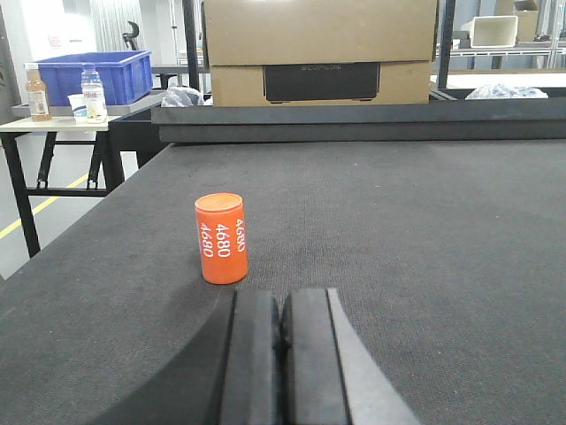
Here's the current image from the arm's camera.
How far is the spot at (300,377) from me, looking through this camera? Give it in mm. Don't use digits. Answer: seventy-nine millimetres
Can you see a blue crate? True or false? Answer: true
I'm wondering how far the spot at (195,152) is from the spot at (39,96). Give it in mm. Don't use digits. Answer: eight hundred fifty-nine millimetres
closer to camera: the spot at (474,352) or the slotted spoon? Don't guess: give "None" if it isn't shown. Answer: None
